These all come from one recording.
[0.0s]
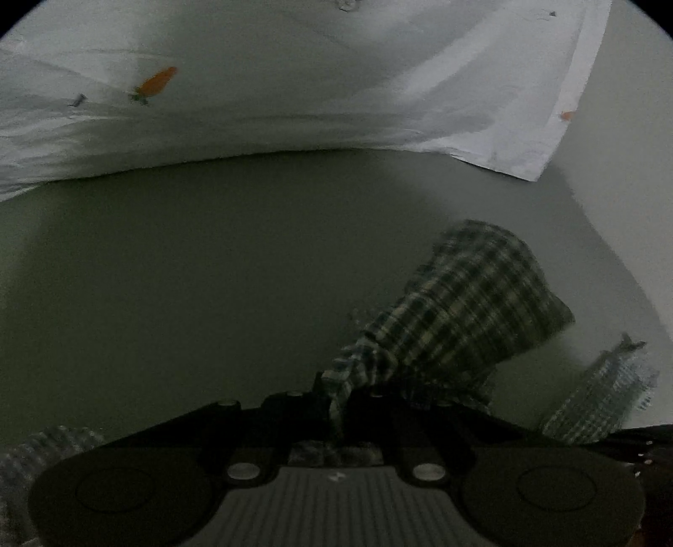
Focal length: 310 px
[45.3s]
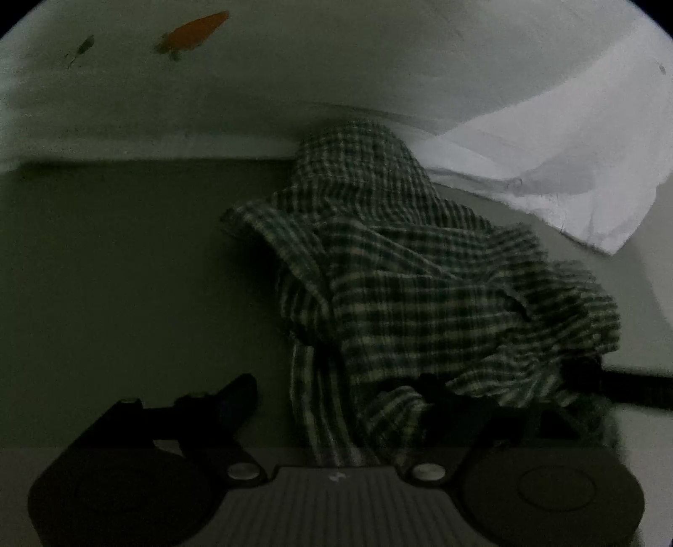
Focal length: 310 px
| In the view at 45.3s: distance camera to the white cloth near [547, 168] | 334 mm. |
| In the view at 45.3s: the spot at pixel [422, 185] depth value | 267 mm. |
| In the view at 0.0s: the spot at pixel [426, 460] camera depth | 64 mm. |
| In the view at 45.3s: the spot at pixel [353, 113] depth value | 267 mm. |
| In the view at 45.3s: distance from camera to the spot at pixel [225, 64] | 202 mm. |
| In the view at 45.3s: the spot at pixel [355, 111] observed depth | 265 mm. |
